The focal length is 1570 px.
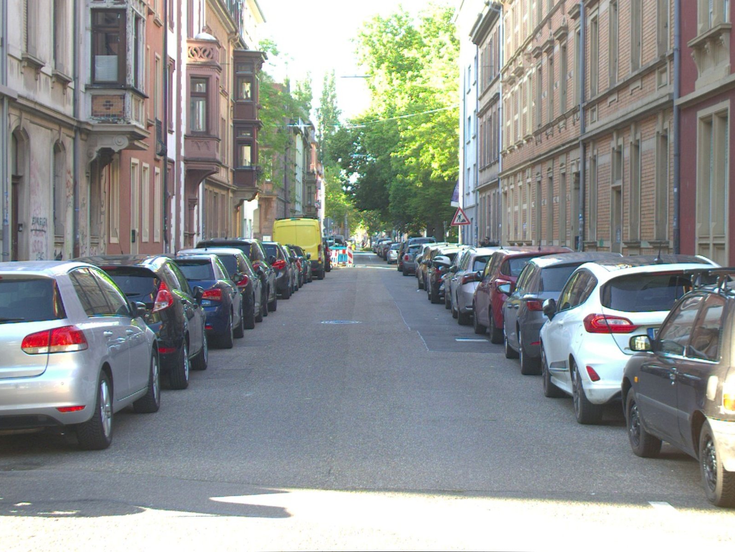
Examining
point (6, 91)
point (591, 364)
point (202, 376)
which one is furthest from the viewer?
point (6, 91)

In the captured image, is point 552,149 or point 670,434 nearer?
point 670,434

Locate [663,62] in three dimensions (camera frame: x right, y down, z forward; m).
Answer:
(6.00, -4.30, 31.91)

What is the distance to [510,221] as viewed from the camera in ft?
220

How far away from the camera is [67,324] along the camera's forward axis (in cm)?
1168

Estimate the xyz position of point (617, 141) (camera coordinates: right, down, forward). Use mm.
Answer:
(5984, -3191, 37595)

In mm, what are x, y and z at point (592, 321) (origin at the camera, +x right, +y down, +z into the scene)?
(2021, 410, 14113)

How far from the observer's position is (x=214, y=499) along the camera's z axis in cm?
966

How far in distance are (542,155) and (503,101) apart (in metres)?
15.1

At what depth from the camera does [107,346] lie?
12.1m

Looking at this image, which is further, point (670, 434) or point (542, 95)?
point (542, 95)

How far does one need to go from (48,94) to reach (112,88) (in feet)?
17.2

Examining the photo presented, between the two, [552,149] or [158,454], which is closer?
[158,454]

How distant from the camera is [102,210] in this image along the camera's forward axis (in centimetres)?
3548

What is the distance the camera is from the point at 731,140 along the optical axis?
84.4 ft

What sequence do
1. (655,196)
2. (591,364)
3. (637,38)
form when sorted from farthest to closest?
(637,38)
(655,196)
(591,364)

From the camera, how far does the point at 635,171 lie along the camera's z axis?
36.2 m

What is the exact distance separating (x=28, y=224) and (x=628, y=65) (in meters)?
15.0

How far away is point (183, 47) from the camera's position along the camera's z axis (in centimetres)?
5097

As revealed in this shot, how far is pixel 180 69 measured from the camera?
4992 cm

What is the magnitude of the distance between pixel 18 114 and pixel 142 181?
14.7 metres

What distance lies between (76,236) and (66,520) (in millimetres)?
24487

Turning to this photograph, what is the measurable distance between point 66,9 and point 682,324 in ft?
75.1
